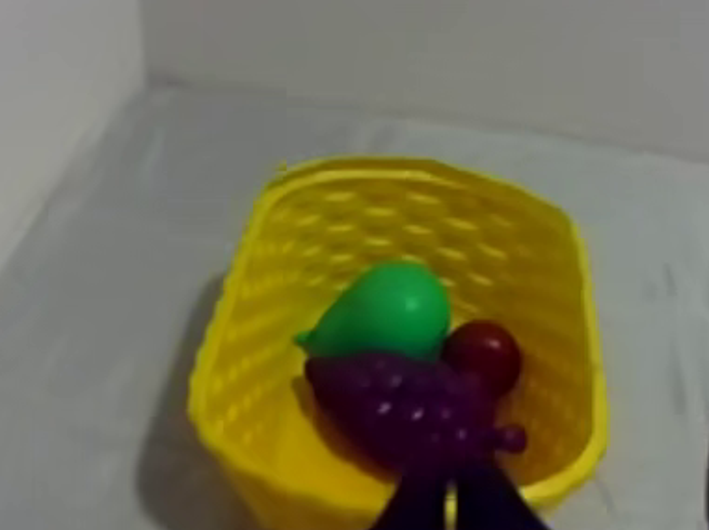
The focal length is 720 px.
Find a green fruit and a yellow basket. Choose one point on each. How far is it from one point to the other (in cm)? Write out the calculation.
Green fruit: at (389, 315), depth ≈ 40.6 cm
Yellow basket: at (354, 211), depth ≈ 43.8 cm
Offset across the image ≈ 6.7 cm
Depth offset = 43.8 − 40.6 = 3.2 cm
Straight-line distance = √(offset across the image² + depth offset²) = √(6.7² + 3.2²) = 7.4 cm
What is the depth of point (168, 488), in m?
0.371
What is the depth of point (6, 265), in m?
0.481
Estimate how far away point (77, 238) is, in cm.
51.1
